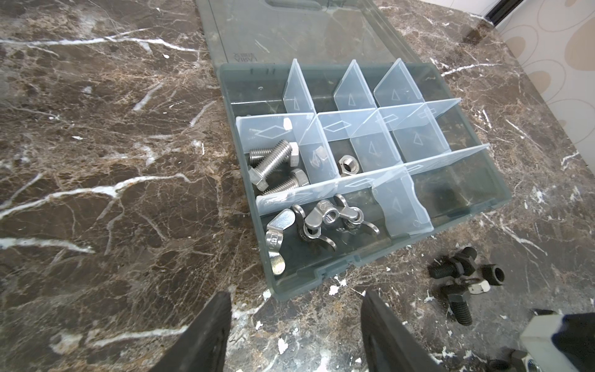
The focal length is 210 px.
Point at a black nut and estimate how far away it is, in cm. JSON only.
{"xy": [494, 273], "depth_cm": 25.6}
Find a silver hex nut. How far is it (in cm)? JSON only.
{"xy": [349, 164], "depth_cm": 24.8}
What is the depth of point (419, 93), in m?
0.245
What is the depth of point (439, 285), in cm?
23.4
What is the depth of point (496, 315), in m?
0.241
